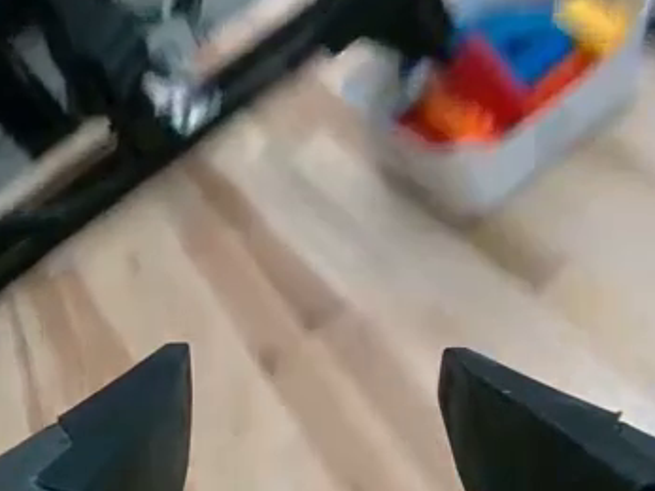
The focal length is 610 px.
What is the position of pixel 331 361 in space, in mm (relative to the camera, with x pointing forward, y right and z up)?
(443, 2, -84)

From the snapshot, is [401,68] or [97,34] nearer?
[401,68]

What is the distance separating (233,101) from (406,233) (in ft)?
0.94

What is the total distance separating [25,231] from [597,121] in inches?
21.40

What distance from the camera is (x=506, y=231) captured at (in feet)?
1.52

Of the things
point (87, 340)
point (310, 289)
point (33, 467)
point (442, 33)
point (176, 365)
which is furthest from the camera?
point (87, 340)

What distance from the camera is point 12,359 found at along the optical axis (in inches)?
21.98

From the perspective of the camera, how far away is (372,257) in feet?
1.60

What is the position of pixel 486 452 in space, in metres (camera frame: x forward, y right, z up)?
(0.091, 0.023, -0.030)

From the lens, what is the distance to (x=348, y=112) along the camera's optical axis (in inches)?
24.02

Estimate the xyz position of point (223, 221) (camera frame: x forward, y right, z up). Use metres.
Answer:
(0.574, -0.099, 0.022)

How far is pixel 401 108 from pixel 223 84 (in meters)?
0.30

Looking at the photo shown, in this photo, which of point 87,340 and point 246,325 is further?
point 87,340

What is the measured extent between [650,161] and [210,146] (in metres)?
0.41

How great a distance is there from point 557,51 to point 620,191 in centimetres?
11.3

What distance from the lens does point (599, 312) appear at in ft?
1.32

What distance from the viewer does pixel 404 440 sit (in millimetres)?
391

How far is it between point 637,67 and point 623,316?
19.4 cm

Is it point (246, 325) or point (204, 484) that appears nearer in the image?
point (204, 484)

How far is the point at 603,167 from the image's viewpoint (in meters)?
0.47

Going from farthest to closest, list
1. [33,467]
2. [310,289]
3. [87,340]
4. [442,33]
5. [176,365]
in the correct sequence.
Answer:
[87,340], [310,289], [442,33], [176,365], [33,467]

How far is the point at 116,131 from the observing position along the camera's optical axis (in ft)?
2.07

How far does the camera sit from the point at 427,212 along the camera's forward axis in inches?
19.61
